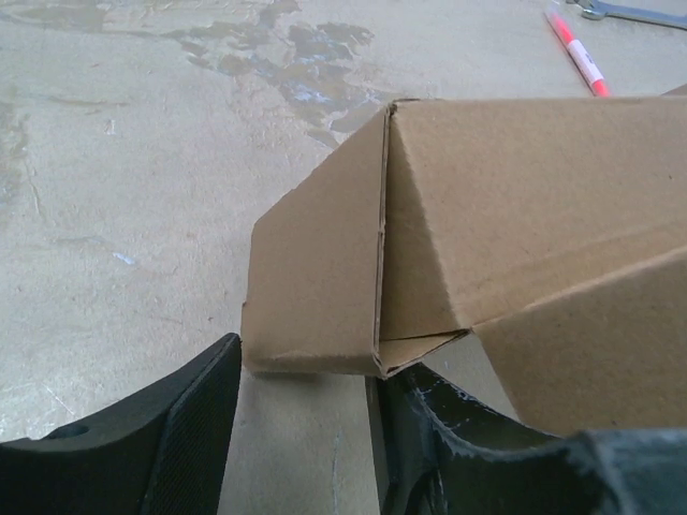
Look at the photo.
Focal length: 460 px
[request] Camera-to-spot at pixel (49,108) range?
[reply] about 208 millimeters
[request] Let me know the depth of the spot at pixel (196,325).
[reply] about 170 millimeters
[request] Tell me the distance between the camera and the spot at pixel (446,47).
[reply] about 324 millimeters
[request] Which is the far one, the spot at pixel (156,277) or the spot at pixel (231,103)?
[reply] the spot at pixel (231,103)
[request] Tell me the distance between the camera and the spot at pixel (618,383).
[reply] about 79 millimeters
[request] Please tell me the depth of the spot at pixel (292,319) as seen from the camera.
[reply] about 123 millimeters
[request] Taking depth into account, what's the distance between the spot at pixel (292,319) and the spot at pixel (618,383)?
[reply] about 76 millimeters
